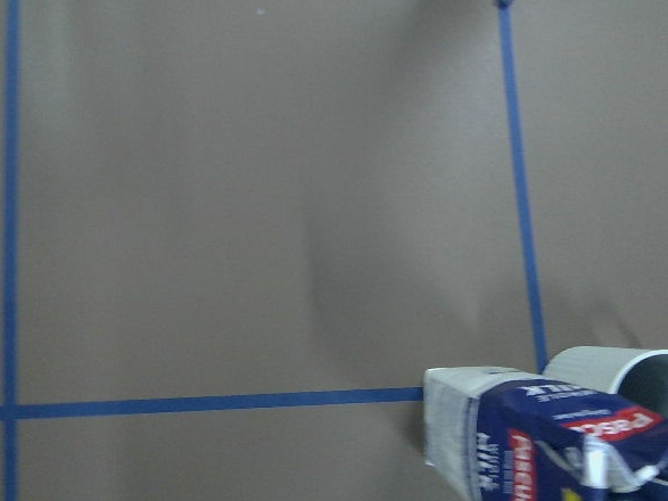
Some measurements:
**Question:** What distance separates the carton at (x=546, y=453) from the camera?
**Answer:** 24.3 centimeters

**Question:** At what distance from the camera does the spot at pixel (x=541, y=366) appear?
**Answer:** 42.1 centimeters

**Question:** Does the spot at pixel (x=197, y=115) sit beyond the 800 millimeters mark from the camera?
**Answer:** no

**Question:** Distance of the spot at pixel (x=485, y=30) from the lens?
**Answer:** 45.3 centimeters

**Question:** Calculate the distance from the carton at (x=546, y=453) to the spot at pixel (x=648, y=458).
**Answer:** 4.3 centimeters

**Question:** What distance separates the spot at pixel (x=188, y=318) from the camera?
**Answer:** 40.1 centimeters

